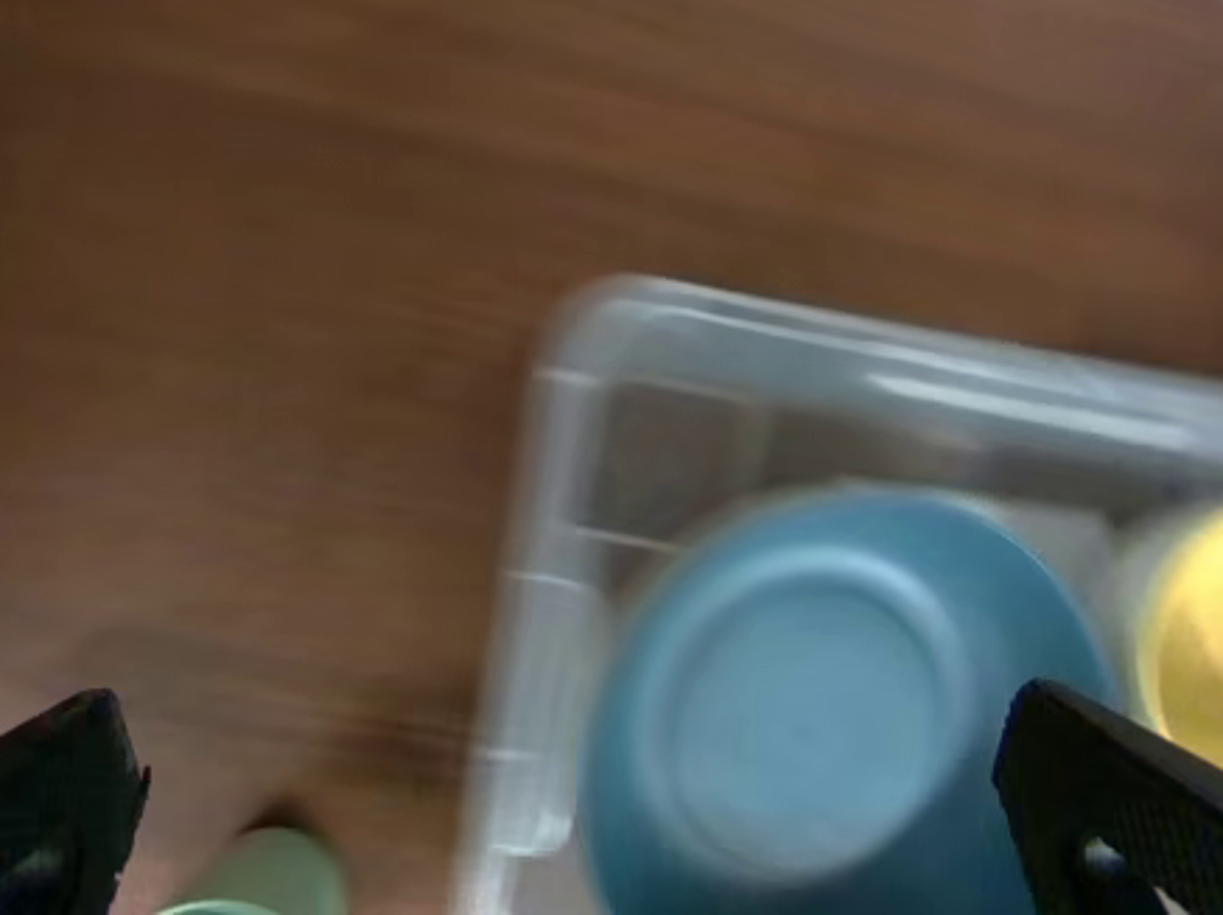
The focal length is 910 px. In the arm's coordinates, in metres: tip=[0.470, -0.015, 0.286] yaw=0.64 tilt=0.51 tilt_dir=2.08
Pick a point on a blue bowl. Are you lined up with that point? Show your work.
Blue bowl: pixel (840, 636)
Where the gripper would land: (525, 525)
Error right in the picture ~ 0.128 m
Error up in the picture ~ -0.042 m
Picture right, in the arm's axes = (cos(yaw), sin(yaw)) = (cos(0.64), sin(0.64)) = (0.802, 0.597)
Picture up, in the arm's axes = (-sin(yaw), cos(yaw)) = (-0.597, 0.802)
Move = error right * picture right + error up * picture up = 0.128 * (0.802, 0.597) + (-0.042) * (-0.597, 0.802) = (0.128, 0.043) m
Target = tip + move = (0.470, -0.015) + (0.128, 0.043) = (0.598, 0.028) m
Distance to move = sqrt(0.128**2 + 0.043**2) = 0.135 m
Lined up (within 0.02 m)? 0.135 >= 0.02, so no
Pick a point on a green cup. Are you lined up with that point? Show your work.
Green cup: pixel (286, 860)
Where the gripper would land: (525, 525)
Error right in the picture ~ -0.091 m
Error up in the picture ~ -0.128 m
Picture right, in the arm's axes = (cos(yaw), sin(yaw)) = (cos(0.64), sin(0.64)) = (0.802, 0.597)
Picture up, in the arm's axes = (-sin(yaw), cos(yaw)) = (-0.597, 0.802)
Move = error right * picture right + error up * picture up = -0.091 * (0.802, 0.597) + (-0.128) * (-0.597, 0.802) = (0.003, -0.157) m
Target = tip + move = (0.470, -0.015) + (0.003, -0.157) = (0.473, -0.172) m
Distance to move = sqrt(0.003**2 + (-0.157)**2) = 0.157 m
Lined up (within 0.02 m)? 0.157 >= 0.02, so no
